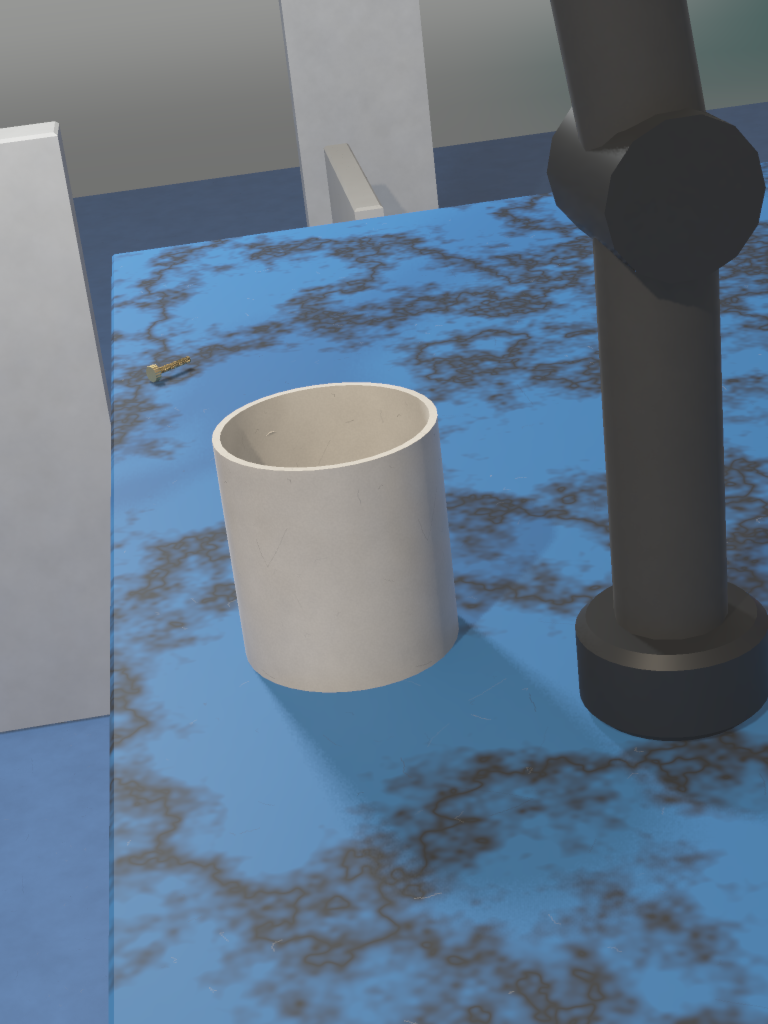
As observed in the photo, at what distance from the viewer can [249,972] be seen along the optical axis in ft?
1.76

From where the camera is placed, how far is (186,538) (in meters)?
0.82

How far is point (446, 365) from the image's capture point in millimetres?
992

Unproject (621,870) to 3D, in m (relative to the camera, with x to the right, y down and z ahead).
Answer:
(0.075, 0.114, 0.563)

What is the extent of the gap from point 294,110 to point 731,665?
2646mm

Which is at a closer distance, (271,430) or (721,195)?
(721,195)

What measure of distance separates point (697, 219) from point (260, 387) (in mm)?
472

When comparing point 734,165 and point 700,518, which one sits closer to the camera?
point 734,165

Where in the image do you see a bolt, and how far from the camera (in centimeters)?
[157, 371], 101.3 centimeters

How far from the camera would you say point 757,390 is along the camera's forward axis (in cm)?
91.1

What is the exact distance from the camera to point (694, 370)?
1.904 feet

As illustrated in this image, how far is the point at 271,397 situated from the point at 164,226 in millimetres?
3993

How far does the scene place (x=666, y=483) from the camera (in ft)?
1.95

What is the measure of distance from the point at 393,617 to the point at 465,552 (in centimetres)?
11.3

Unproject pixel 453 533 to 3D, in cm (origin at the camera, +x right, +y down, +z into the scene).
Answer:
(3.1, 1.0, 79.7)

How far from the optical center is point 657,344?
0.57 meters

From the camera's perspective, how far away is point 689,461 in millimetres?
593
